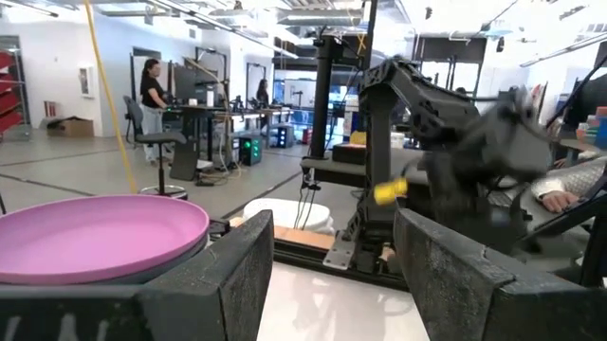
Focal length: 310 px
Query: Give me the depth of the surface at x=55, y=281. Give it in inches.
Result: 8.9 inches
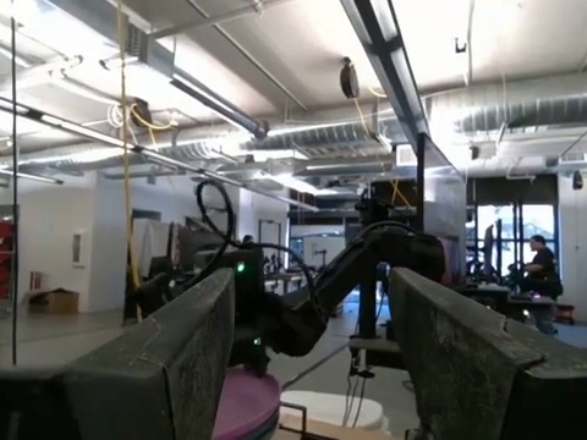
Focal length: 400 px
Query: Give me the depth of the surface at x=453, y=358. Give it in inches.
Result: 2.9 inches
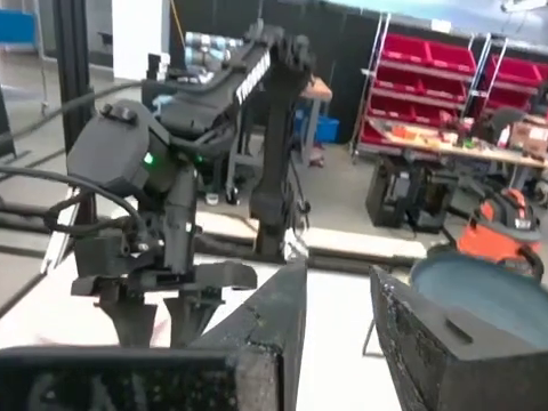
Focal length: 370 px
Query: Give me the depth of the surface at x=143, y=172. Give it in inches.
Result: 12.3 inches
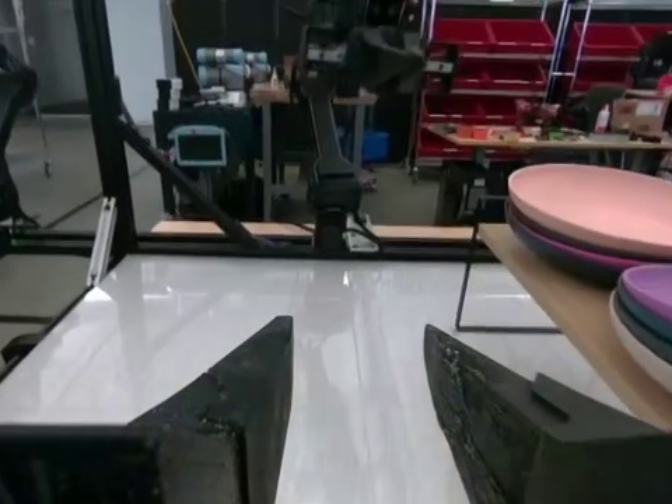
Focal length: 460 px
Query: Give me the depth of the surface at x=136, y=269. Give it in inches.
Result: 28.1 inches
